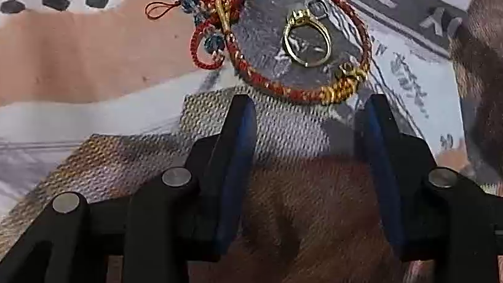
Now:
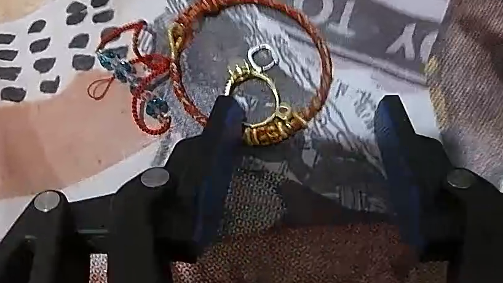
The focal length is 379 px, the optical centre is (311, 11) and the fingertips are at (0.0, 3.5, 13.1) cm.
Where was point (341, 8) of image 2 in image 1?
out of view
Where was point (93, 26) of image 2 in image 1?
out of view
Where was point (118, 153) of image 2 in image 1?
[167, 74]
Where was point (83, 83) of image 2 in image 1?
[138, 3]
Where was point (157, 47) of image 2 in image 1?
out of view
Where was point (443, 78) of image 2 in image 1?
[463, 56]
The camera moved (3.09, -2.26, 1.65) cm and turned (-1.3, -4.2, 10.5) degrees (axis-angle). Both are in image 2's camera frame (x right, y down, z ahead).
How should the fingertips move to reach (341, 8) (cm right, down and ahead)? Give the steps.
Same point in image 1: out of view, so can't triangulate
Depth by eye ~ 15.0 cm
Right of the camera = (x - centre x) * depth / focal length = (341 - 311) * 15.0 / 379 = 1.2 cm
Down from the camera = (y - centre y) * depth / focal length = (8 - 11) * 15.0 / 379 = -0.1 cm
From the fingertips = (right, down, depth) - fingertips = (1.2, -0.1, 15.0) - (0.0, 3.5, 13.1) = (1.2, -3.6, 1.9) cm
Would closing now pinch that exact spot? no
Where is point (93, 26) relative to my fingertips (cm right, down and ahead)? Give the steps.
Same point in image 1: out of view, so can't triangulate
Depth by eye ~ 14.2 cm
Right of the camera ~ -9.3 cm
Down from the camera ~ 0.7 cm
From the fingertips = (right, down, depth) - fingertips = (-9.3, 0.7, 14.2) - (0.0, 3.5, 13.1) = (-9.3, -2.8, 1.1) cm
Would closing now pinch that exact spot? no
